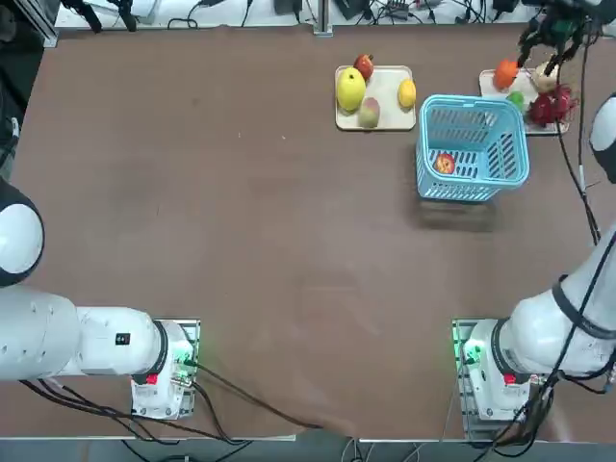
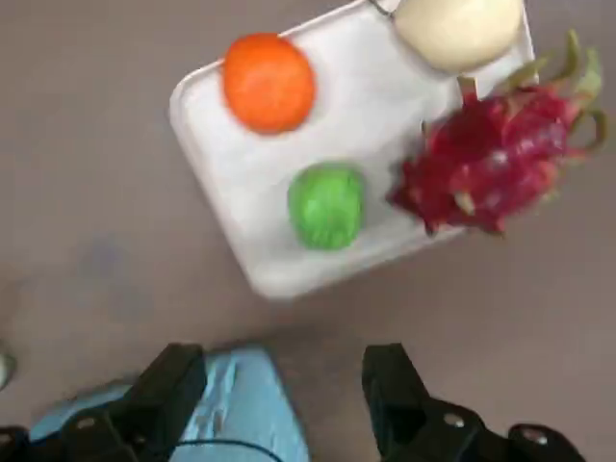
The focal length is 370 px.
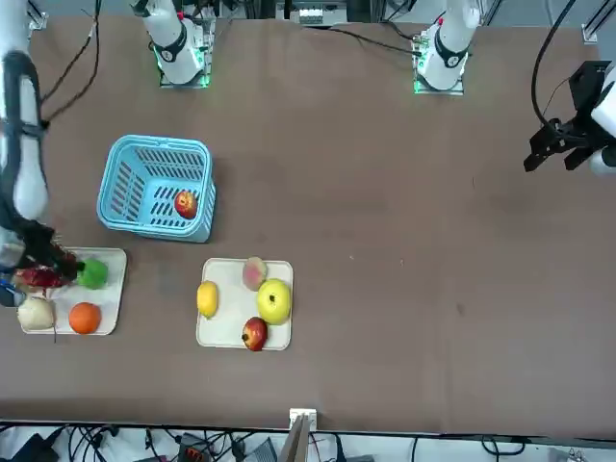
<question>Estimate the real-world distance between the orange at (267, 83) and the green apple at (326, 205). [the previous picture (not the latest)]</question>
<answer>9.7 centimeters</answer>
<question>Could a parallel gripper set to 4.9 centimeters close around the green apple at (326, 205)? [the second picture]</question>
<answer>no</answer>
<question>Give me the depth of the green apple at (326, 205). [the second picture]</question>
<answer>28.6 centimeters</answer>
